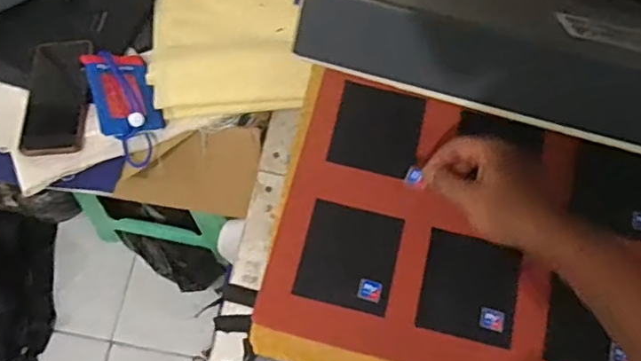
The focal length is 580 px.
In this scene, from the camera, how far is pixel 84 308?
4.146ft

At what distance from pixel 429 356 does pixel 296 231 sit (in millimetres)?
171

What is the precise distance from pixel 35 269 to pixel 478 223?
3.753 feet

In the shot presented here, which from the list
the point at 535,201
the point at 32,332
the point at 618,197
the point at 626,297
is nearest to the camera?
the point at 626,297

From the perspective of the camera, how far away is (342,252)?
561 millimetres

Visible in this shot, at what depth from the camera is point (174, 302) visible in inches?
49.43

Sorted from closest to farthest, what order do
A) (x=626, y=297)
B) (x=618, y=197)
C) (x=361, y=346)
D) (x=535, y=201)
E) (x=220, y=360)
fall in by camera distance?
(x=626, y=297)
(x=535, y=201)
(x=361, y=346)
(x=618, y=197)
(x=220, y=360)

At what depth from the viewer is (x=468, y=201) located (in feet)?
1.526

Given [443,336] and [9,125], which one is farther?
[9,125]

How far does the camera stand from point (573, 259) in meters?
0.415

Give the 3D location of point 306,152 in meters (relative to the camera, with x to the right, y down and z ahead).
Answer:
(-0.014, -0.029, 0.597)

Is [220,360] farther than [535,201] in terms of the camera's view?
Yes

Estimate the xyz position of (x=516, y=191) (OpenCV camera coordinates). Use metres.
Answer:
(0.148, 0.008, 0.442)

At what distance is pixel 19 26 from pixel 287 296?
58.2 cm

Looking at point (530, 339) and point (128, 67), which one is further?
point (128, 67)

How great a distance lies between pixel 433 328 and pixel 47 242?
106.9 cm

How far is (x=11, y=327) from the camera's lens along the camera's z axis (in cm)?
120.9

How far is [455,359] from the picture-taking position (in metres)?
0.533

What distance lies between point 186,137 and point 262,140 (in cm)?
9.6

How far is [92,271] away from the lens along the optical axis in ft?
4.221

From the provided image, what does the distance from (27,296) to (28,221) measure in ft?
0.558

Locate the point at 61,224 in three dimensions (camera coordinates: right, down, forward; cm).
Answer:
(-60.3, 10.3, 134.3)

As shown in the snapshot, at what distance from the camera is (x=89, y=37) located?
2.651 feet
